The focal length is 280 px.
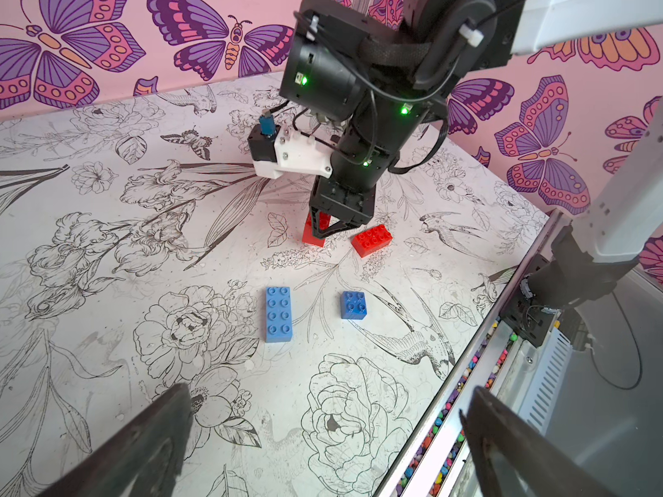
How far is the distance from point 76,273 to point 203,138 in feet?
0.964

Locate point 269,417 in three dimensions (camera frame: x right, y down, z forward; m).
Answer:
(-0.068, 0.174, 0.310)

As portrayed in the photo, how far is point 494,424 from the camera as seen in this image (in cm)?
8.4

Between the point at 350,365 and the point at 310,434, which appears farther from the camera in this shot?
the point at 350,365

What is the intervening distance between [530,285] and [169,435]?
0.557m

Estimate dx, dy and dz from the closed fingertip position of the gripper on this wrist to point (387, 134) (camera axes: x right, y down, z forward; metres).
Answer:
(0.049, -0.142, 0.146)

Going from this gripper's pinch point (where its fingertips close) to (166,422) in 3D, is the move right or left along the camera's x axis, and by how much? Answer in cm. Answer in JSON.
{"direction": "left", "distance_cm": 4.6}

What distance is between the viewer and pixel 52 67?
0.450 meters

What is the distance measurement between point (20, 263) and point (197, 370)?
24.5cm

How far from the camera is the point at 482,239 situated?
55.7 cm

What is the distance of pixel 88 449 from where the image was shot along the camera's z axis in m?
0.260

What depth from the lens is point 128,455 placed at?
0.066 m

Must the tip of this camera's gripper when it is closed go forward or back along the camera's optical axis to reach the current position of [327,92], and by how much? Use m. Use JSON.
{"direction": "forward", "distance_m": 0.120}

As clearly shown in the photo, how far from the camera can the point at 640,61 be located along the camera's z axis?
1.631ft

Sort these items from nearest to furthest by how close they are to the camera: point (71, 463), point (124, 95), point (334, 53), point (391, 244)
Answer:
point (334, 53)
point (71, 463)
point (391, 244)
point (124, 95)

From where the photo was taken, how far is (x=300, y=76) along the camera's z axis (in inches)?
8.20

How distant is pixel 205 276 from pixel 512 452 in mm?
372

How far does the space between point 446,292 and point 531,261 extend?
227 millimetres

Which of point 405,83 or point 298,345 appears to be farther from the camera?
point 298,345

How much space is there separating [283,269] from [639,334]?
0.657 meters

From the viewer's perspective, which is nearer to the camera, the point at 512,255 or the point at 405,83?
the point at 405,83

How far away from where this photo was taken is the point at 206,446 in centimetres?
28.3

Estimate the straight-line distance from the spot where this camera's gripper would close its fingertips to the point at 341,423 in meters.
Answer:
0.268

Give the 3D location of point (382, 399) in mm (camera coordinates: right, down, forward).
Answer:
(63, 175, 349)

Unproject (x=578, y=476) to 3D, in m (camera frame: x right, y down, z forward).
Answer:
(0.054, 0.046, 0.062)

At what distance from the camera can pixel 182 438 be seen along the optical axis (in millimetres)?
88

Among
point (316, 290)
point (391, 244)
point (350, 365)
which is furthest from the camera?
point (391, 244)
